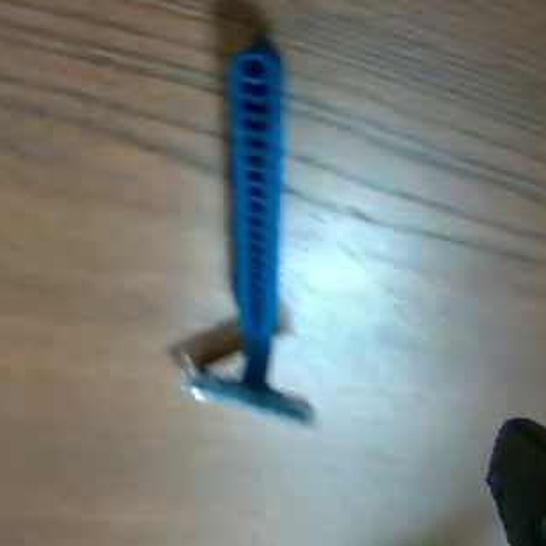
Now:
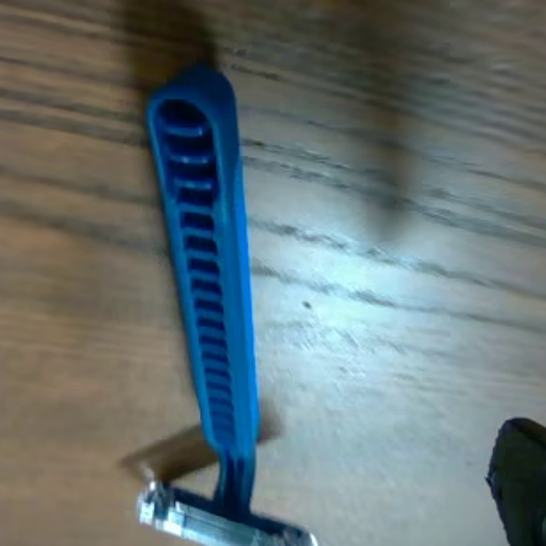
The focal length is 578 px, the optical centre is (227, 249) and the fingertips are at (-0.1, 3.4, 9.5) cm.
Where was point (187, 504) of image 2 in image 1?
[220, 379]
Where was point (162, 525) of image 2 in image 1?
[201, 394]
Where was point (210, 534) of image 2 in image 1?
[238, 399]
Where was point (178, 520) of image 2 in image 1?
[214, 389]
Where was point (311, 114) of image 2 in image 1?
[330, 77]
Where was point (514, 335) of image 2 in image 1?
[463, 253]
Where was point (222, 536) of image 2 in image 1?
[247, 400]
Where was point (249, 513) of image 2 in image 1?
[268, 388]
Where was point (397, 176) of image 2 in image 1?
[381, 122]
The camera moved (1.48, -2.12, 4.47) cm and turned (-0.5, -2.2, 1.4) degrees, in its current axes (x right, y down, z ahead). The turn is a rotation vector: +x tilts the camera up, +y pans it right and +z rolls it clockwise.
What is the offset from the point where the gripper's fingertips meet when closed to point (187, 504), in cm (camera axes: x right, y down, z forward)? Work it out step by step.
In image 1: (220, 379)
Lens distortion: small
Without the rotation = (220, 379) rotated by (0.5, 2.2, -1.4) degrees = (245, 374)
Disparity in y = 374 − 504 = -130 px
Pixels from centre = 374 − 249 = 125 px
Depth = (focal length × move down − pixels from centre × move ahead) / disparity = (578 × (-2.12) − 125 × 4.47) / (-130) = (-1225.36 − 558.75) / (-130) = -1784.11 / (-130) = 13.7 cm
Right of the camera = (x − centre x) × depth / focal length = (187 − 227) × 13.7 / 578 = -0.9 cm
Down from the camera = (y − centre y) × depth / focal length = (504 − 249) × 13.7 / 578 = 6.0 cm
From the fingertips = (right, down, depth) − fingertips = (-0.9, 6.0, 13.7) − (-0.1, 3.4, 9.5) = (-0.8, 2.6, 4.2) cm
Would the fingertips close on that exact spot? no
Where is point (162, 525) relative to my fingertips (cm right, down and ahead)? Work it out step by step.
In image 1: (201, 394)
Lens distortion: small
Without the rotation = (201, 394) rotated by (0.5, 2.2, -1.4) degrees = (227, 389)
Disparity in y = 389 − 525 = -136 px
Pixels from centre = 389 − 249 = 140 px
Depth = (focal length × move down − pixels from centre × move ahead) / disparity = (578 × (-2.12) − 140 × 4.47) / (-136) = (-1225.36 − 625.8) / (-136) = -1851.16 / (-136) = 13.6 cm
Right of the camera = (x − centre x) × depth / focal length = (162 − 227) × 13.6 / 578 = -1.5 cm
Down from the camera = (y − centre y) × depth / focal length = (525 − 249) × 13.6 / 578 = 6.5 cm
From the fingertips = (right, down, depth) − fingertips = (-1.5, 6.5, 13.6) − (-0.1, 3.4, 9.5) = (-1.4, 3.1, 4.1) cm
Would the fingertips close on that exact spot? no
